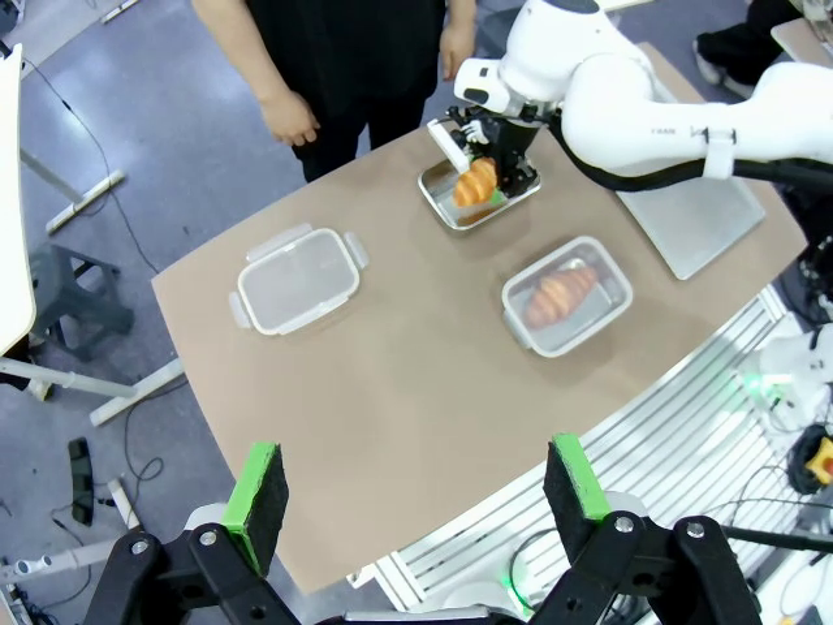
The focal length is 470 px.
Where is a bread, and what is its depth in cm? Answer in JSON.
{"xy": [560, 293], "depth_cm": 69.5}
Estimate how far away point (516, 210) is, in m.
0.779
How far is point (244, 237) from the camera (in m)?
0.775
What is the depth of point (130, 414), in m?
1.582
